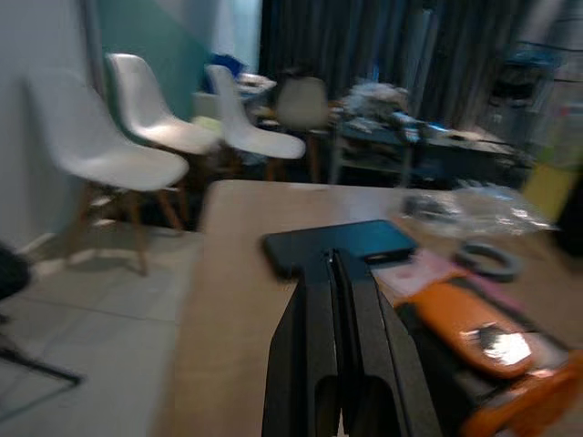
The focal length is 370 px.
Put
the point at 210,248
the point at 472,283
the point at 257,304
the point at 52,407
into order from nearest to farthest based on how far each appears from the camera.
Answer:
the point at 472,283, the point at 257,304, the point at 210,248, the point at 52,407

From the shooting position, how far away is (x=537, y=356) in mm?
184

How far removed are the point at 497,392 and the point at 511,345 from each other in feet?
0.089

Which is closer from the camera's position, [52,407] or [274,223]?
[274,223]

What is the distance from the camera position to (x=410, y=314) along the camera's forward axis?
21.8 cm

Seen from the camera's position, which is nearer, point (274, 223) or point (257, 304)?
point (257, 304)

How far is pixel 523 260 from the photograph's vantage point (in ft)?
1.367

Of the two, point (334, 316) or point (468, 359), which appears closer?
point (334, 316)

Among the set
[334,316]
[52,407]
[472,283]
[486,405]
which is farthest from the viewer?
[52,407]

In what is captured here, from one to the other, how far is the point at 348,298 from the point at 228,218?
0.368m

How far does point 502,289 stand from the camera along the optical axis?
36.1cm

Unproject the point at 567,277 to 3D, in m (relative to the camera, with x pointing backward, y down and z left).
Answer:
(-0.394, 0.065, -0.286)

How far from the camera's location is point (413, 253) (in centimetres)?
38.8

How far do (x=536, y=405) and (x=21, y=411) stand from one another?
1.027 m

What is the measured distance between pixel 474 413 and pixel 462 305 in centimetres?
6.1

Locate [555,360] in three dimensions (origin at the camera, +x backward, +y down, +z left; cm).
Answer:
(-18.4, 7.1, -12.8)

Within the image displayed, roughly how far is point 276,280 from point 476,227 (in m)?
0.269

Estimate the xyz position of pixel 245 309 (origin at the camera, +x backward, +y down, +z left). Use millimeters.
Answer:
(-301, 77, 38)

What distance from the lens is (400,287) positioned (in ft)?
1.136

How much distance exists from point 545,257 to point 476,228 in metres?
0.076

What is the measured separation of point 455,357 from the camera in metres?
0.189

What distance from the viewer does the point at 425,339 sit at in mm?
205

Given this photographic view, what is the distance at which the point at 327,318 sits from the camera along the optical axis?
0.077 m
